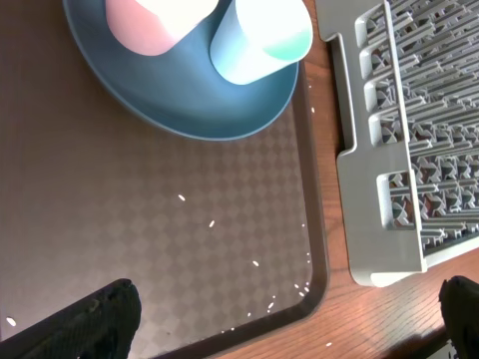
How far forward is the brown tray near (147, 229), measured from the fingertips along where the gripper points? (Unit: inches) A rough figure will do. 6
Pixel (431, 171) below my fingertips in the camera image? no
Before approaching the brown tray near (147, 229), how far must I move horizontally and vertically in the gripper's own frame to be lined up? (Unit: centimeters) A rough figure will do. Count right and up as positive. -12, -9
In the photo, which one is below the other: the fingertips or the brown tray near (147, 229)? the fingertips
